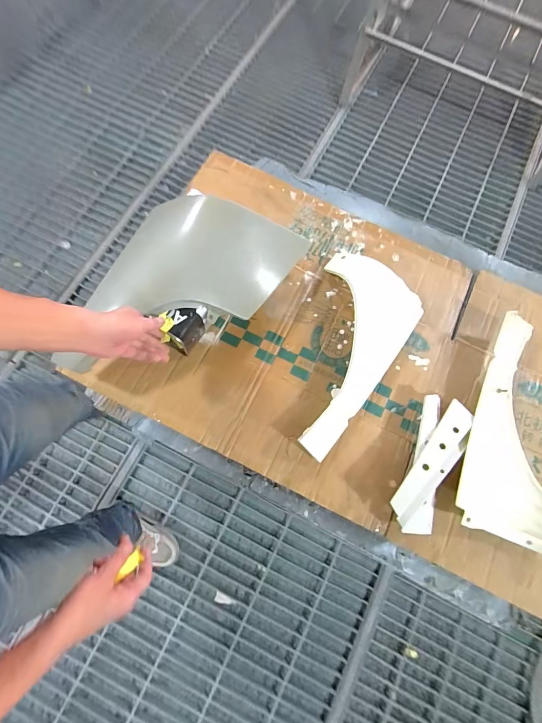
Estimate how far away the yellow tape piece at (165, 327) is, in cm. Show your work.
Opposite edges: (165, 312), (168, 342)
Actual size ≈ 5.1 cm
Apparent size = sqrt((168 - 165)^2 + (342 - 312)^2) = 30 px
Focal length ≈ 350 px
Distance = focal length * actual size / apparent size = 350 * 5.1 / 30 = 59.5 cm
